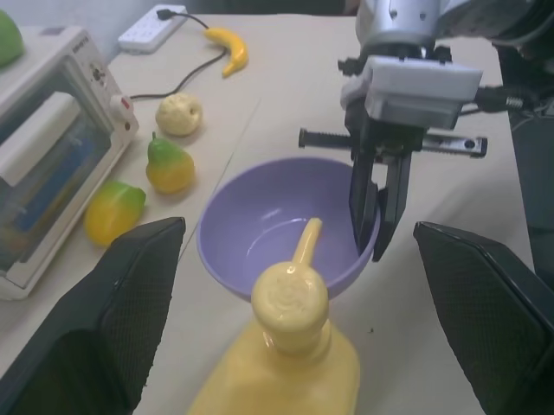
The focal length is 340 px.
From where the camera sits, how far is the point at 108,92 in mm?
491

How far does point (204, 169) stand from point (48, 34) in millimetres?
260

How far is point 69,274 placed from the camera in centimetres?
42.8

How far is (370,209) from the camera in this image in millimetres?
222

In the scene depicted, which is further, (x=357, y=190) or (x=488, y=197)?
(x=488, y=197)

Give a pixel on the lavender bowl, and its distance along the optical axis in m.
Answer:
(260,226), 0.255 m

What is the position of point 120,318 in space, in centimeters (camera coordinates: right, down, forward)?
(-2.8, 2.0, 6.2)

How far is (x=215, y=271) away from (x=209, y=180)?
304 mm

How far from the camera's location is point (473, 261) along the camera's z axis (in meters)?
0.073

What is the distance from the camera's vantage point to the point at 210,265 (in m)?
0.212

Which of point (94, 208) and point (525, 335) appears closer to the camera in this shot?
point (525, 335)

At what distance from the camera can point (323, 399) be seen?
15.2 centimetres

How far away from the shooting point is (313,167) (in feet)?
0.853

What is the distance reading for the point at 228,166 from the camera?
509 millimetres

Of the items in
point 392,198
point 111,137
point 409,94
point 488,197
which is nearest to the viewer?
point 409,94

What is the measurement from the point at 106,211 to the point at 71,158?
89 mm

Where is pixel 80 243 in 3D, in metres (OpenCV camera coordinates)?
(-0.260, 0.045, 0.454)

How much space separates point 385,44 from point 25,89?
378 mm
